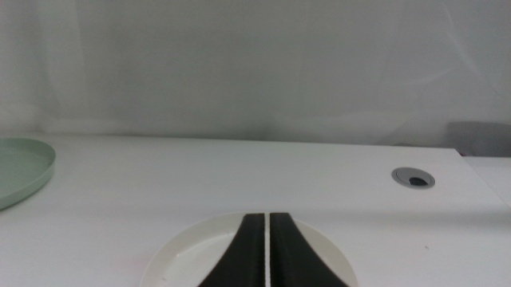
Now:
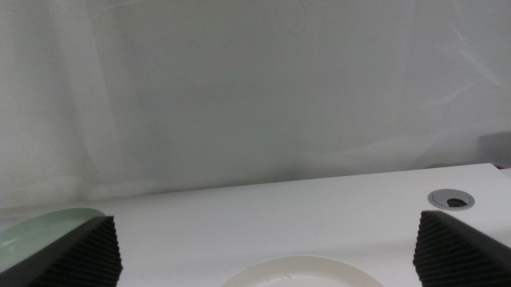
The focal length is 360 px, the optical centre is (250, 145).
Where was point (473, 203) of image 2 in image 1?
[433, 184]
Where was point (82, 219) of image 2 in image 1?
[37, 151]
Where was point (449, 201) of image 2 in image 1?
[411, 179]
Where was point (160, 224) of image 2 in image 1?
[122, 166]
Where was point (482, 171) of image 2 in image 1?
[446, 155]
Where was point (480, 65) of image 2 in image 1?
[464, 52]
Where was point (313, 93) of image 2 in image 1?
[297, 54]
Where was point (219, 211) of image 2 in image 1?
[184, 161]
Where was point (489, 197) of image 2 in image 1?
[449, 180]
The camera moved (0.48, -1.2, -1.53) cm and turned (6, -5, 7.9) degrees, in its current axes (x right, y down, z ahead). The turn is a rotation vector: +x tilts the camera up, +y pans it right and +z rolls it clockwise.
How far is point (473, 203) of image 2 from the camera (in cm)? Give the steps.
Match in image 1: (433, 184)
Lens distortion: small
With the camera's turn undone = (433, 184) rotated by (-6, 5, -7.9) degrees = (484, 196)
Disparity in x = 484 - 473 = 11 px
Pixels from centre = 484 - 250 = 234 px
Depth = (focal length * move right - pixels from centre * move ahead) / disparity = (360 * 0.48 - 234 * (-1.53)) / 11 = (172.8 - (-358.02)) / 11 = 530.82 / 11 = 48.3 cm
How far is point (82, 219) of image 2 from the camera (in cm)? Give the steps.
Match in image 1: (37, 151)
Lens distortion: small
With the camera's turn undone = (37, 151) rotated by (-6, 5, -7.9) degrees = (81, 214)
Disparity in y = 214 - 219 = -5 px, too small to triangulate
Depth by eye ≈ 58.0 cm
